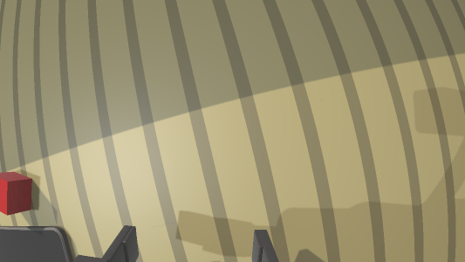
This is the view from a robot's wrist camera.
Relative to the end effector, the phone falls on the left.
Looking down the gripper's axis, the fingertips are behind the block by 3.3 centimeters.
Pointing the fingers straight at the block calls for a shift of 15.8 centimeters to the left and 1.2 centimeters up.
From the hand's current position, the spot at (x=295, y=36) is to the right.
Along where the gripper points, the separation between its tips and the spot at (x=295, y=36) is 4.1 centimeters.
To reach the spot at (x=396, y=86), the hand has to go right.
